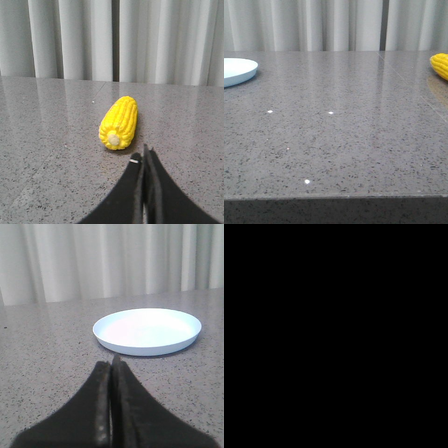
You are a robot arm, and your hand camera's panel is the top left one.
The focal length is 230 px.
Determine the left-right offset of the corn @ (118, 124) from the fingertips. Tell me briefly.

Estimate: 1.4 in left.

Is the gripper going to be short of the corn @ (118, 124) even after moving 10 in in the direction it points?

no

